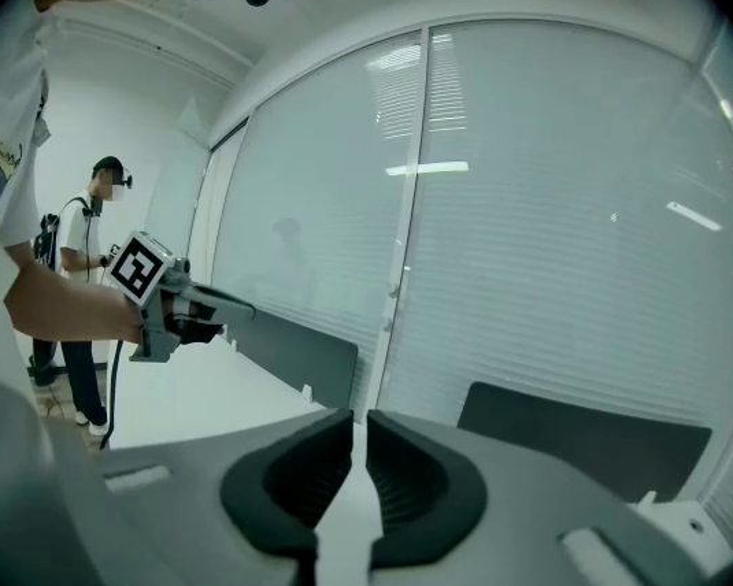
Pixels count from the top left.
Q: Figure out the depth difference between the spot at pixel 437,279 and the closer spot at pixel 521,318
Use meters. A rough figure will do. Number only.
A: 0.10
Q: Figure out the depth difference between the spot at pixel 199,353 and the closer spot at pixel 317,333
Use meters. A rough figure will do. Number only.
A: 0.13
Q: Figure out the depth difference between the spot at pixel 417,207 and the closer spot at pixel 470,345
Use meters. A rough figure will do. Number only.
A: 0.09
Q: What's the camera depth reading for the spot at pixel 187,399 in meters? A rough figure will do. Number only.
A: 0.45
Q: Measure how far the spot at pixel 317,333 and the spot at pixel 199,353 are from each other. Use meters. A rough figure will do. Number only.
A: 0.63
